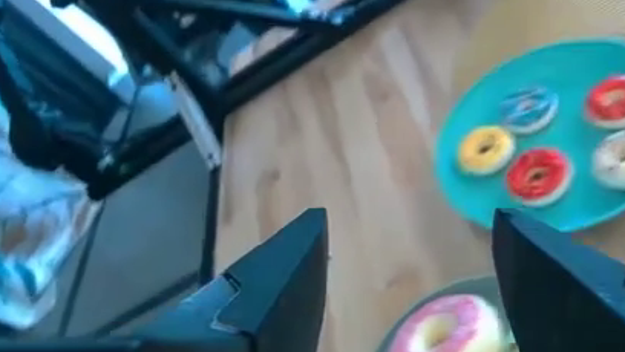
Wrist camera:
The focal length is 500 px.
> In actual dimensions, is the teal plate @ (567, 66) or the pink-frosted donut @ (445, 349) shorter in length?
pink-frosted donut
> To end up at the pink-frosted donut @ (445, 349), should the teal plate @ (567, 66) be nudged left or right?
left
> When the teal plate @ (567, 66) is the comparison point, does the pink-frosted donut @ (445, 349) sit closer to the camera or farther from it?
closer
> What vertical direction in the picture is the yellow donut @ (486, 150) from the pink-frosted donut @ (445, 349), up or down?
up
